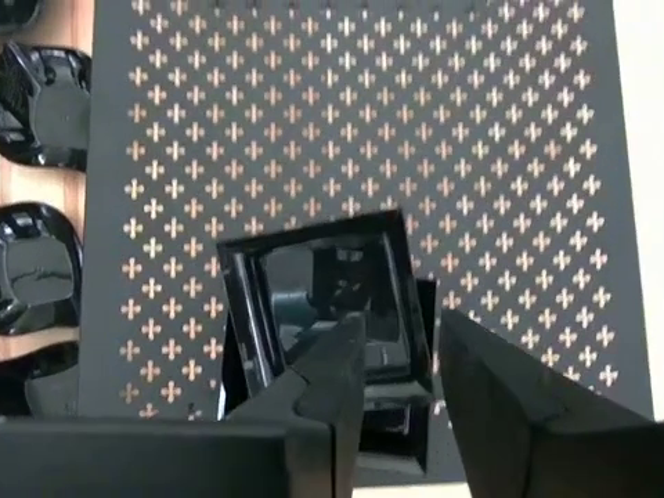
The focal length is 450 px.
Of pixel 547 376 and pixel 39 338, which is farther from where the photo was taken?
pixel 39 338

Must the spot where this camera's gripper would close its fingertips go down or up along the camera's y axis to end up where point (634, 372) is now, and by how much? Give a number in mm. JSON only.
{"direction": "down", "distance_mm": 32}

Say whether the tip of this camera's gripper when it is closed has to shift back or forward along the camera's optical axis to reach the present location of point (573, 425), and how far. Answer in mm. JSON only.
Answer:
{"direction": "back", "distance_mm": 54}

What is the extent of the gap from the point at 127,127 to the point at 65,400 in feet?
0.74

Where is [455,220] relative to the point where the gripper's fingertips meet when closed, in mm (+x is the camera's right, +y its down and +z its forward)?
(36, -31, 76)

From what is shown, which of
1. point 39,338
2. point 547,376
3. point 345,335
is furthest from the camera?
point 39,338

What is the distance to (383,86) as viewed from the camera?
0.626ft

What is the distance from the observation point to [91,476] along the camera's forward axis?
3.7cm

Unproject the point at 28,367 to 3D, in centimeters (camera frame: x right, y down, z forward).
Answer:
(-20.4, 7.9, 30.9)

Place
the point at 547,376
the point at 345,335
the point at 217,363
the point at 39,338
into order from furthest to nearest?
1. the point at 39,338
2. the point at 217,363
3. the point at 345,335
4. the point at 547,376

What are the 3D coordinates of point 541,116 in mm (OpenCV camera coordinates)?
(91, -57, 189)

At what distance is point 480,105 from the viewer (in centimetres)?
19.0

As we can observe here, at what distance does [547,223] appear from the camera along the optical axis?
0.604 feet

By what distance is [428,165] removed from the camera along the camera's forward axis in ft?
0.61

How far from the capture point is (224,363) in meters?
0.17

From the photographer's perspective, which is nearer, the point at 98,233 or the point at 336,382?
the point at 336,382

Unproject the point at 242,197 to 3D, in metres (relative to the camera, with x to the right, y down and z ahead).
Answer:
(-0.036, -0.021, 0.184)

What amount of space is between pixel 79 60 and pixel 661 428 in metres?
0.38

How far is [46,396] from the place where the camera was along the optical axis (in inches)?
12.45

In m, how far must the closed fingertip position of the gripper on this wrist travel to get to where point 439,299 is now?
0.08

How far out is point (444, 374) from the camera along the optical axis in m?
0.10

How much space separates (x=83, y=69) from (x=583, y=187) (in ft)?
1.07

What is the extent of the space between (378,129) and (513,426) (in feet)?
0.48

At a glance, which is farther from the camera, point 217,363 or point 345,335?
point 217,363

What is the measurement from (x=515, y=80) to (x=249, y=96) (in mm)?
115

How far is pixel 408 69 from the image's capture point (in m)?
0.19

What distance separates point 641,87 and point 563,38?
216mm
